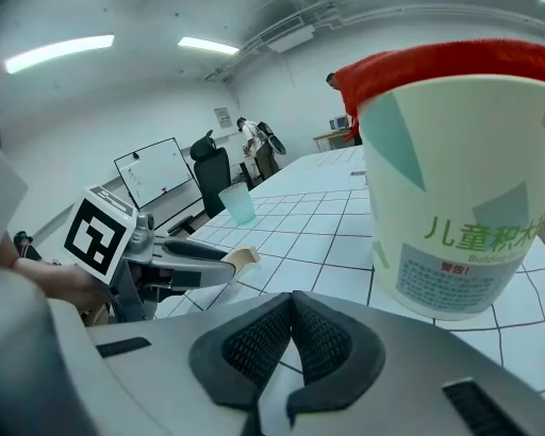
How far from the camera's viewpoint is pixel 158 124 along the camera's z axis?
2.633 meters

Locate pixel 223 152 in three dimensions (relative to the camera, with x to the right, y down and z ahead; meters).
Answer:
(-0.338, -0.433, 1.024)

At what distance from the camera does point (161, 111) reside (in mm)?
2629

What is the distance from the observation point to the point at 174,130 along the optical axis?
2901mm

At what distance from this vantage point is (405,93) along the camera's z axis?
0.051m

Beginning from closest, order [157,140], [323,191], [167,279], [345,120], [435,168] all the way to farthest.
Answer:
[435,168] < [167,279] < [323,191] < [345,120] < [157,140]

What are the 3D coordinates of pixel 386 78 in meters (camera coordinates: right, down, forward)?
(0.058, -0.075, 0.055)

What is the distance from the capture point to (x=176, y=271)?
155 mm

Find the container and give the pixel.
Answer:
(456, 188)

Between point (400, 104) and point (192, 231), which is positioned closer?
point (400, 104)

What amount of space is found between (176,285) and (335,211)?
0.308 meters

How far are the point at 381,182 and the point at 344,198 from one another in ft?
0.908

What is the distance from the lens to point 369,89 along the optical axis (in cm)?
6.9

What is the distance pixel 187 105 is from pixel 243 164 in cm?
191.1

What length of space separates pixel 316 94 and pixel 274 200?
3.765m

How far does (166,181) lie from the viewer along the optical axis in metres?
2.750

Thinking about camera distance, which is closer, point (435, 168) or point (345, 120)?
point (435, 168)

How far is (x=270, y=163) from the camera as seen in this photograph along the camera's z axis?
327.8cm
